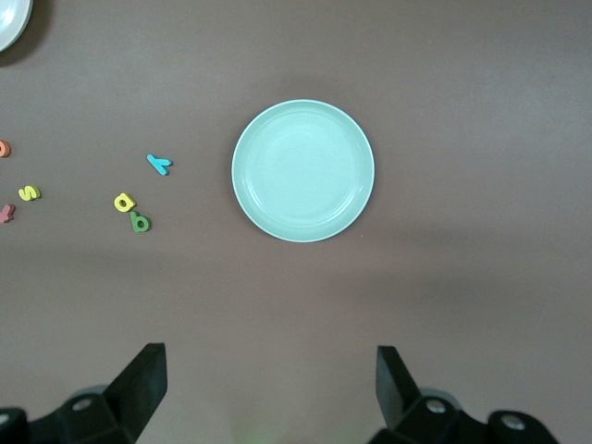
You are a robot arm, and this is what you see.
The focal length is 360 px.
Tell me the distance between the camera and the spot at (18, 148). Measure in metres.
The distance from the camera to the spot at (18, 148) is 0.519 m.
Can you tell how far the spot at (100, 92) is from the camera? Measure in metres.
Seen from the camera, the spot at (100, 92) lies at a depth of 0.501 m.
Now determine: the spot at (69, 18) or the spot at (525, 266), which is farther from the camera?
Of the spot at (69, 18) and the spot at (525, 266), the one sitting further away is the spot at (525, 266).
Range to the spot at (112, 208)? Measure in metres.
Seen from the camera, the spot at (112, 208) lies at a depth of 0.540 m.
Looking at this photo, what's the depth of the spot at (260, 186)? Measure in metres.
By my estimate, the spot at (260, 186) is 0.521 m from the camera.
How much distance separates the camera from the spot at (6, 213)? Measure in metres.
The distance from the camera to the spot at (6, 213) is 0.531 m.
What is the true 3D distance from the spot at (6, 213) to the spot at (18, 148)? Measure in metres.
Taking depth into account, the spot at (6, 213) and the spot at (18, 148) are 0.099 m apart.
